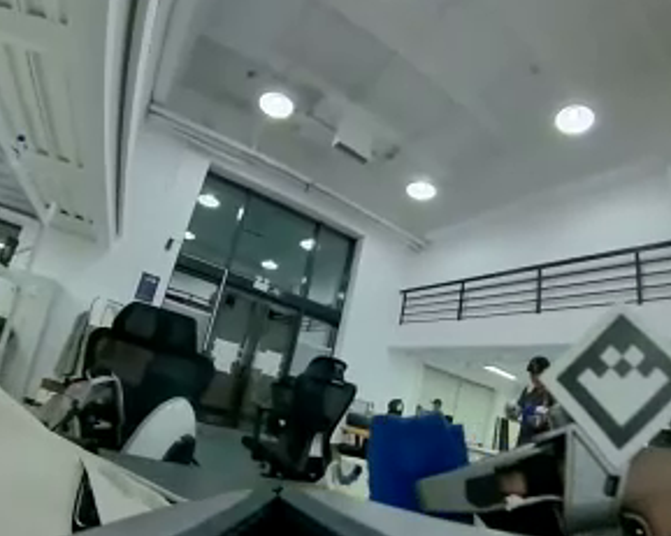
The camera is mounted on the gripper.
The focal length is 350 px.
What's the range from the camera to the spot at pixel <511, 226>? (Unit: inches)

I'd estimate 243.8 in.

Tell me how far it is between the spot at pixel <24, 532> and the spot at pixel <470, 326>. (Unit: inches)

Around 249.9 in.

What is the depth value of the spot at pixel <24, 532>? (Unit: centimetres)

7.5 cm or so.

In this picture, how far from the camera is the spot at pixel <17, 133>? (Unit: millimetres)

The spot at pixel <17, 133> sits about 2513 mm away.

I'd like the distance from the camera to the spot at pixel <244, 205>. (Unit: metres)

The camera is 6.433 m from the spot at pixel <244, 205>.

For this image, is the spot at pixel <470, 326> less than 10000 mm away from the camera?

yes

